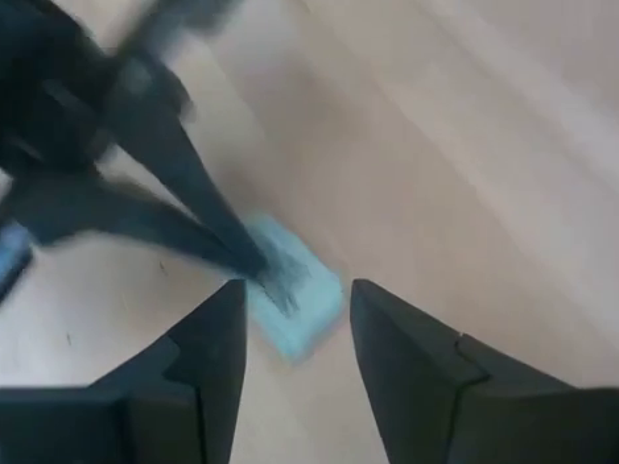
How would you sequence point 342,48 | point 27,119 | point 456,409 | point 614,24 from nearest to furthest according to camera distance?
point 456,409
point 27,119
point 614,24
point 342,48

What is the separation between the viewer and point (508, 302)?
0.475 feet

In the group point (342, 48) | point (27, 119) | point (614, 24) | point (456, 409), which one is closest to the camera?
point (456, 409)

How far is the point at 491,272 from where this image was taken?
5.87 inches

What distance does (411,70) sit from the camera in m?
0.181

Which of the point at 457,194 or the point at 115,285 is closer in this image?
the point at 457,194

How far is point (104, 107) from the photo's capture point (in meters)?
0.136

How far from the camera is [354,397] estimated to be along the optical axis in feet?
0.499

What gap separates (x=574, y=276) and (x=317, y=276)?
0.275ft

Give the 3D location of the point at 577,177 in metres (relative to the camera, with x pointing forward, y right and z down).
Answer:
(0.149, 0.087, -0.018)

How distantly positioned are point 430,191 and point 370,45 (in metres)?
0.074

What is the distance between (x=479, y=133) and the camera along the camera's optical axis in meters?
0.164

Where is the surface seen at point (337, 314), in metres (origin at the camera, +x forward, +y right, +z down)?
(0.163, 0.010, 0.031)

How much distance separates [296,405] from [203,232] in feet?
0.239

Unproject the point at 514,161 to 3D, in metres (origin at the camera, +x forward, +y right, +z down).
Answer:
(0.157, 0.071, -0.025)

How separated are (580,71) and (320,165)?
97 mm

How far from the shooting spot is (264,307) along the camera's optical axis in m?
0.171

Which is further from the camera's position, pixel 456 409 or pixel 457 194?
pixel 457 194

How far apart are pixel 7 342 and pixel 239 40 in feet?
0.682

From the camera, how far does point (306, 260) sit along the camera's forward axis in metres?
0.172

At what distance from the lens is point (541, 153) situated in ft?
0.507

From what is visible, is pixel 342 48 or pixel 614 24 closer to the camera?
pixel 614 24

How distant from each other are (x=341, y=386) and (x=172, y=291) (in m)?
0.087
